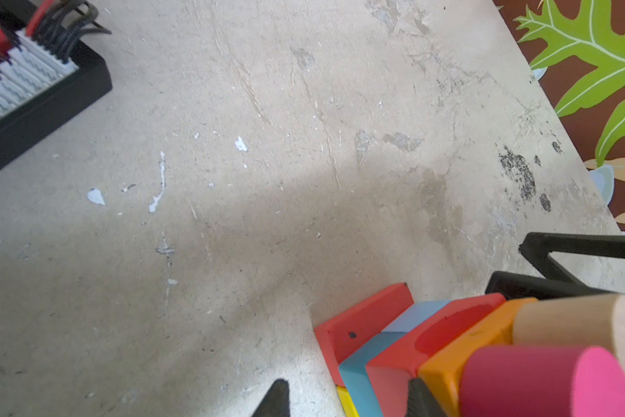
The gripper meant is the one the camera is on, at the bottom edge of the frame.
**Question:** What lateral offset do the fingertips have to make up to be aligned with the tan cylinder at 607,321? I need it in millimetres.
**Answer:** Approximately 72 millimetres to the right.

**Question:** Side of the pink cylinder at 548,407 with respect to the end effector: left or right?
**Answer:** Right, judging by the image.

